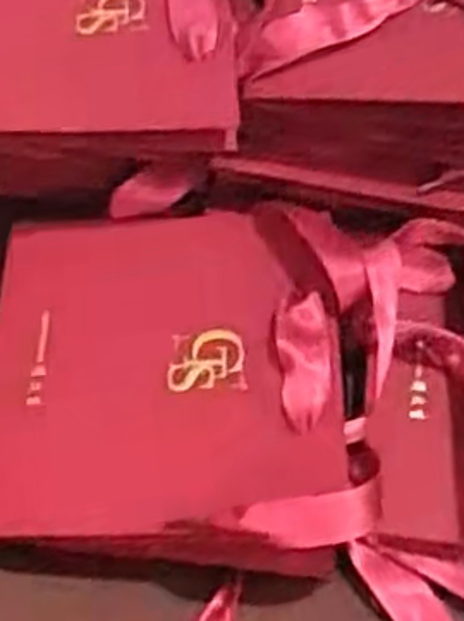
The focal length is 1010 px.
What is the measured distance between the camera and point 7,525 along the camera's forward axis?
0.371m

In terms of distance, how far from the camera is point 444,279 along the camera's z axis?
446 millimetres

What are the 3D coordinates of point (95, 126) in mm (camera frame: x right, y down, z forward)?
(-56, -75, 409)

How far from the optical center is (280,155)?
43.4 cm

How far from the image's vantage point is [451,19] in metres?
0.436

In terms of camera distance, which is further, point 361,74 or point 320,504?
point 361,74

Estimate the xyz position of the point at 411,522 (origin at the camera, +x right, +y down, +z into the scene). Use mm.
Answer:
(68, 80, 391)

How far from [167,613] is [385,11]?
26.5 cm

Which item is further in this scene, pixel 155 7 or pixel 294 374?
pixel 155 7

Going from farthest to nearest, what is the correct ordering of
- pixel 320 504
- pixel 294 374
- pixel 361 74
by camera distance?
pixel 361 74 → pixel 294 374 → pixel 320 504

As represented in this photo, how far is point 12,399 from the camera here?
39.9 cm

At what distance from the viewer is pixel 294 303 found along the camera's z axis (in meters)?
0.409

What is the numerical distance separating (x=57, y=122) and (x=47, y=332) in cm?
8.5

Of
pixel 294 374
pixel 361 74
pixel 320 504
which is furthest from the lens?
pixel 361 74

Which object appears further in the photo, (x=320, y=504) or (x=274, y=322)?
(x=274, y=322)

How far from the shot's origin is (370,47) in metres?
0.430

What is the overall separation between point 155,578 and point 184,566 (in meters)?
0.012

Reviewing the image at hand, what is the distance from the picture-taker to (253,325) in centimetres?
40.5

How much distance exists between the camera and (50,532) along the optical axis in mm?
368

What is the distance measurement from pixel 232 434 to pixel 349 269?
0.084 metres

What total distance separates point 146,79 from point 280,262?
96mm

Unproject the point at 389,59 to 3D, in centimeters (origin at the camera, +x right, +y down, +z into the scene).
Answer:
(6.8, -10.8, 43.2)

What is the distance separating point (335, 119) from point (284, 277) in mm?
70
